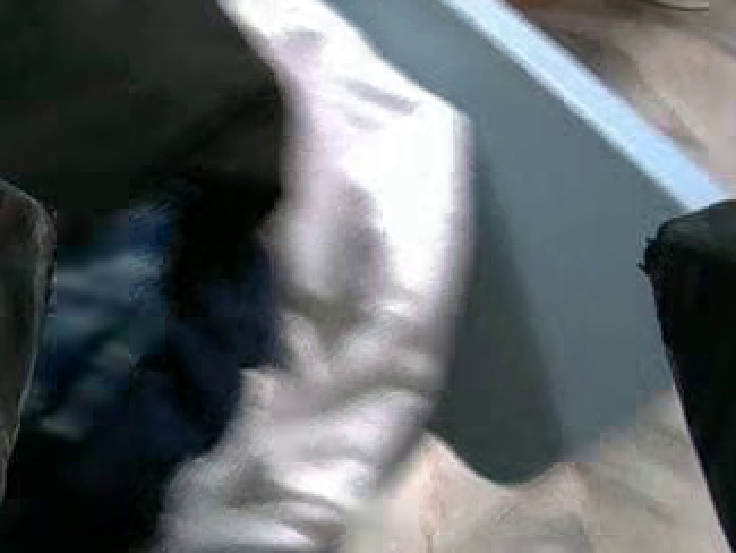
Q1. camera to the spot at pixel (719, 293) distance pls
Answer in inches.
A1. 3.5

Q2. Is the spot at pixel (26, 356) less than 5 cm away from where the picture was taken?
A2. no

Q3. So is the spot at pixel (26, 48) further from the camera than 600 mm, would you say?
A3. no

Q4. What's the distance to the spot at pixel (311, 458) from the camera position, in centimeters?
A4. 29.4

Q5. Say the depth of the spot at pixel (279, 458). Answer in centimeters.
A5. 29.0

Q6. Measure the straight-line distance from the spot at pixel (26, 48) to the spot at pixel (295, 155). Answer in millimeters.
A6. 125

